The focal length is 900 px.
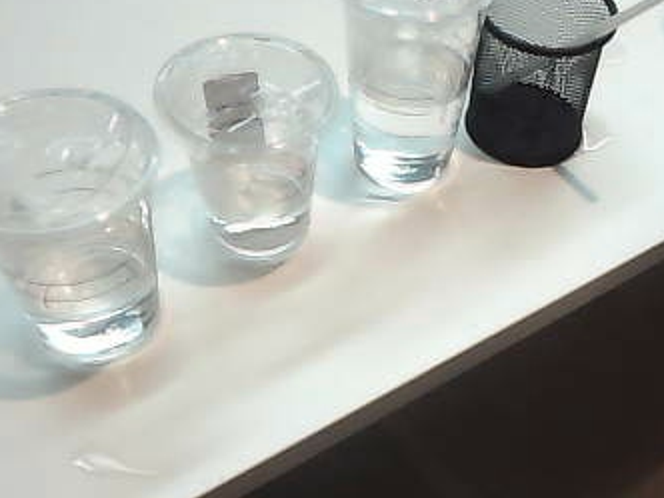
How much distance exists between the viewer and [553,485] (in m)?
1.226

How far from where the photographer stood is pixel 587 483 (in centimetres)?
122.6

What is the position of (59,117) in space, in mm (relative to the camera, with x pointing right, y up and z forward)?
(-128, 62, 454)

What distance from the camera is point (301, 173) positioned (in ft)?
1.682

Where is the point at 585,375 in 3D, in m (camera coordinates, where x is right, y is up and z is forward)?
(0.383, -0.191, 1.339)

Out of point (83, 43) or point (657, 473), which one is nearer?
point (83, 43)

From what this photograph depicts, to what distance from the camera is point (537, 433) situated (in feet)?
4.190

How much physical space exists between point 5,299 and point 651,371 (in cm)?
105.9

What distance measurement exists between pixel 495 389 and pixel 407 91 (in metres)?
0.879

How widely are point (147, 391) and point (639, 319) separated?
1082mm

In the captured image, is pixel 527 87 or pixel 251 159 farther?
pixel 527 87

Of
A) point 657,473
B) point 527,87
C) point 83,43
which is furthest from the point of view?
point 657,473

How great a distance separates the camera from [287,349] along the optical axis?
515 millimetres

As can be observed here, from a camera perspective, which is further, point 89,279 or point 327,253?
point 327,253

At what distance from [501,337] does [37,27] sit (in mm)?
412

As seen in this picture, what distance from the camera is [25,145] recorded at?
0.444 metres

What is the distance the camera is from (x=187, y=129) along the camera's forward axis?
0.480 meters

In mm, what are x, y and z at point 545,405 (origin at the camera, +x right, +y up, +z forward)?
(313, -230, 1306)

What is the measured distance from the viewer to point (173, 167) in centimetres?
60.8

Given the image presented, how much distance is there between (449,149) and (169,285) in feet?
0.640

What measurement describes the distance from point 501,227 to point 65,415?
0.915ft

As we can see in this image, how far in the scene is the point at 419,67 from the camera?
509mm

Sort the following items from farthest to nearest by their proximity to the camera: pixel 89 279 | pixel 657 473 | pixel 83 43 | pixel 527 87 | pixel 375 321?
pixel 657 473, pixel 83 43, pixel 527 87, pixel 375 321, pixel 89 279
